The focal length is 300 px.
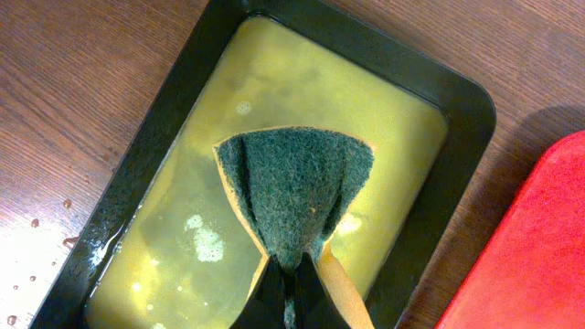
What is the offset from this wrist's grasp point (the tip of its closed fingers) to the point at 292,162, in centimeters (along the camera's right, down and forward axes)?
(0.1, -3.5, 0.1)

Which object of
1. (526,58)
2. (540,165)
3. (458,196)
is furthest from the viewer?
(526,58)

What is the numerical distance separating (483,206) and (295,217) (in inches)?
7.53

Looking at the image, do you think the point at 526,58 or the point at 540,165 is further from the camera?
the point at 526,58

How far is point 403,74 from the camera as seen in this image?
0.683 ft

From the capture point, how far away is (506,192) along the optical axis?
21.9cm

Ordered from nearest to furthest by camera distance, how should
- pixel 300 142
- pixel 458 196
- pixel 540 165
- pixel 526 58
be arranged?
pixel 300 142 → pixel 458 196 → pixel 540 165 → pixel 526 58

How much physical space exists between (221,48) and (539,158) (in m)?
0.237

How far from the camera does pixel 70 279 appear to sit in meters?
0.178

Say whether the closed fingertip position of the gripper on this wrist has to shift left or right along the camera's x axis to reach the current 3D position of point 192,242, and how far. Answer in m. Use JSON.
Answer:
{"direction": "left", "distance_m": 0.071}

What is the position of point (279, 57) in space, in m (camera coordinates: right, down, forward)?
(-0.010, -0.080, 0.218)

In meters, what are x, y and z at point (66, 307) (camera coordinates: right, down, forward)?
(-0.145, 0.091, 0.187)

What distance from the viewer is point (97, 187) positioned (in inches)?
8.35

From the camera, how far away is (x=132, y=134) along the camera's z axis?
0.696 feet

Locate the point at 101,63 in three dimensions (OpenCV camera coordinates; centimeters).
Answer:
(-14.2, -7.5, 21.7)

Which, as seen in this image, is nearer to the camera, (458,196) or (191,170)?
(458,196)

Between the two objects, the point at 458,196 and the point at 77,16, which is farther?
the point at 77,16

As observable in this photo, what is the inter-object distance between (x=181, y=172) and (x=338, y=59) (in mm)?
141

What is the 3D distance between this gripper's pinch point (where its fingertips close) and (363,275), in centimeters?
13.5

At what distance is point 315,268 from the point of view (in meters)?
0.085

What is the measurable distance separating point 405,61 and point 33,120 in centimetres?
26.6

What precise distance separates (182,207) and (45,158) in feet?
0.348

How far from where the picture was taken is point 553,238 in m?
0.217

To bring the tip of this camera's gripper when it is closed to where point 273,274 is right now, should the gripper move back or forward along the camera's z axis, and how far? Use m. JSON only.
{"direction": "back", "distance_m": 0.018}

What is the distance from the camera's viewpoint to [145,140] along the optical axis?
0.187 metres

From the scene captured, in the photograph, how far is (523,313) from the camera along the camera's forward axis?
0.702 ft

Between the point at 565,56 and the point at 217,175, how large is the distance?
0.279 m
